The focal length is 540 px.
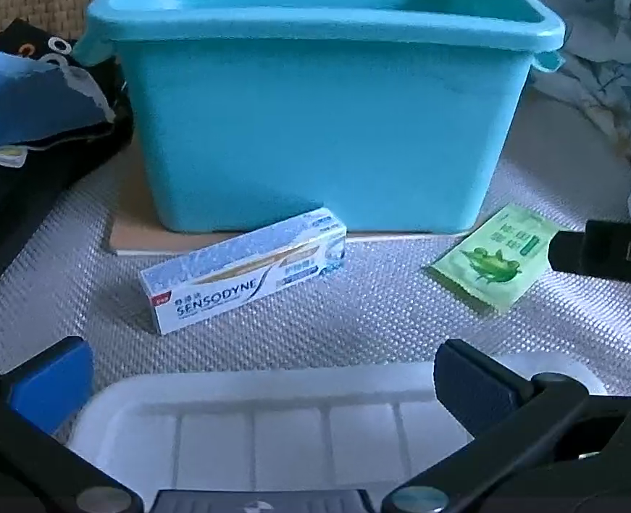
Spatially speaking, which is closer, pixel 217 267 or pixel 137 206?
pixel 217 267

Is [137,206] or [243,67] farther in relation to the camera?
[137,206]

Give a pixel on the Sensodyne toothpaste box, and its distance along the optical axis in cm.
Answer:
(245, 270), 29.2 cm

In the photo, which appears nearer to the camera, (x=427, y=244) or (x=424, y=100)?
(x=424, y=100)

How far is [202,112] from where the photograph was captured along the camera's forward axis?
0.905 feet

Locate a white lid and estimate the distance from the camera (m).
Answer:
[271, 422], 0.236 m

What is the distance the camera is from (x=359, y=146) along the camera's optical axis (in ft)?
0.983

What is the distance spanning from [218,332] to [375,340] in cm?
8.5

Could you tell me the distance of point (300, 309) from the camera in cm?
30.7

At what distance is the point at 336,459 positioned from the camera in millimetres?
226

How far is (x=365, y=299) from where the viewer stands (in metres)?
0.312

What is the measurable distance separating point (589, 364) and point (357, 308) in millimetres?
140

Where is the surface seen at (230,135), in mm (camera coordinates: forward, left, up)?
(288, 46, 66)

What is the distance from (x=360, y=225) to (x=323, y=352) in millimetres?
98

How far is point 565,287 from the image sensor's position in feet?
1.057

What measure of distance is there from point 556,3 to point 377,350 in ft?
1.241

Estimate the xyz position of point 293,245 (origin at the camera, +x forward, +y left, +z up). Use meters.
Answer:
(0.302, 0.012, 0.006)

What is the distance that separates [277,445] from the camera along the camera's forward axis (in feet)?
0.747

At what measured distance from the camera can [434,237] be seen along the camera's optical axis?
1.167 feet
